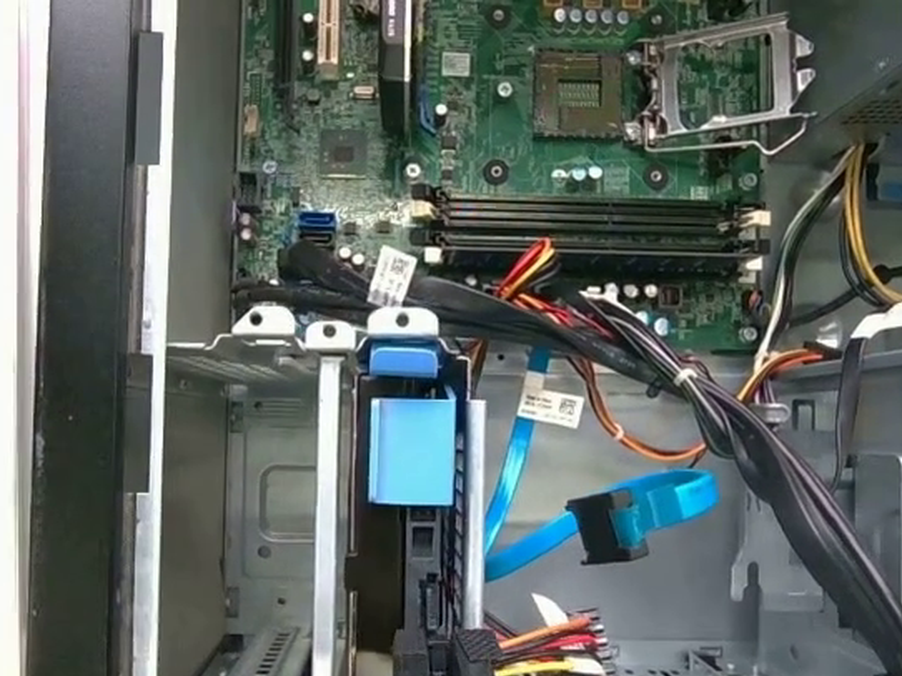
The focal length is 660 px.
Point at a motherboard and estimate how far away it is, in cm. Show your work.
Position in the image: (445, 132)
Edge pixels: (238, 175), (759, 175)
Size in pixels = 759 - 238 = 521 px
True size ≈ 24.1 cm
Distance from the camera = focal length · true size / size in pixels = 660 · 24.1 / 521 = 30.5 cm
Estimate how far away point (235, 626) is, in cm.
31.3
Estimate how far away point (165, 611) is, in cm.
21.6
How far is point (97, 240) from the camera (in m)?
0.147
